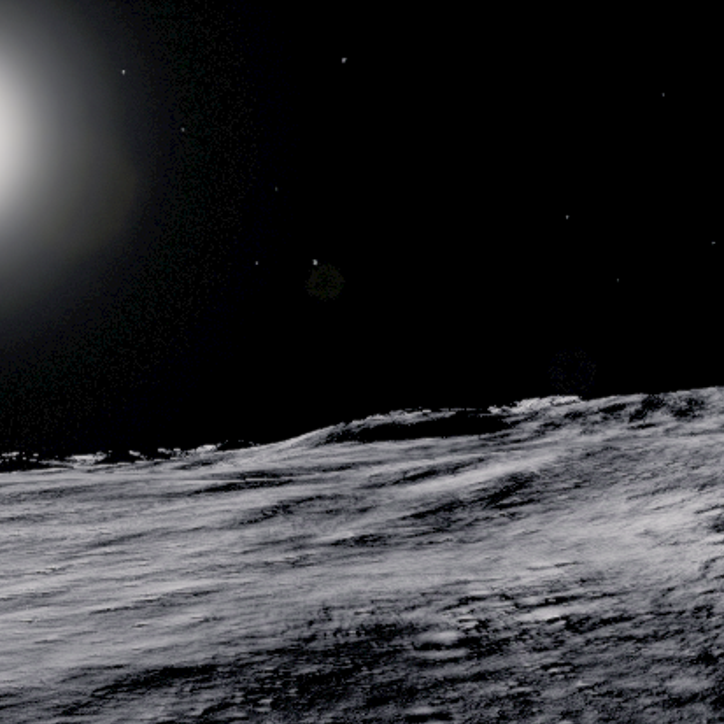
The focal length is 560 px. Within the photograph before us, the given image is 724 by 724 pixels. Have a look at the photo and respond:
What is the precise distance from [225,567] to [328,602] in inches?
325

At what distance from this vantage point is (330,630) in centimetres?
1749

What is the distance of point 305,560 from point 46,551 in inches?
679

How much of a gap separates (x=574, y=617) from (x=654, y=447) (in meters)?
49.3

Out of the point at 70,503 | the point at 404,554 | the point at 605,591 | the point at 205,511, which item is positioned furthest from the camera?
the point at 70,503

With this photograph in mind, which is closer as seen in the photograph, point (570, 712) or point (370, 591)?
point (570, 712)

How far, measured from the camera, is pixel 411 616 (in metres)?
18.3

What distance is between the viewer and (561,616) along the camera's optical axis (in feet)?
56.4

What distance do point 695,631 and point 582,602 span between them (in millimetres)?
3707

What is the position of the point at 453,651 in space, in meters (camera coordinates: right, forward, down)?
(2.55, 15.27, 7.67)

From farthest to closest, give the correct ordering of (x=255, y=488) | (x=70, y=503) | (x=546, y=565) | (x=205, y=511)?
(x=255, y=488), (x=70, y=503), (x=205, y=511), (x=546, y=565)

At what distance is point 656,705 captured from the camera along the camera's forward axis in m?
11.7

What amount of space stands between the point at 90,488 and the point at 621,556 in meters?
67.5

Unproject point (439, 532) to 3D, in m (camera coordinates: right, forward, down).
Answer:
(4.86, 33.82, 10.12)

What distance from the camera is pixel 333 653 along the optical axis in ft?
51.5

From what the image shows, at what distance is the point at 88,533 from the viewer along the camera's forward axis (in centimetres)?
4184

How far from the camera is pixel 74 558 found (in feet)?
106

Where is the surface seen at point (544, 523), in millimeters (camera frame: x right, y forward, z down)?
(11216, 33429, 9765)

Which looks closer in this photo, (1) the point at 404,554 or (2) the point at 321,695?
(2) the point at 321,695

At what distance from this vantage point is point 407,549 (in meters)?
28.9

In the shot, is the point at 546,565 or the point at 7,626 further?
the point at 546,565

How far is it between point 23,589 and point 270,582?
9.67 m

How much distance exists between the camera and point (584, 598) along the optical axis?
18.6 meters
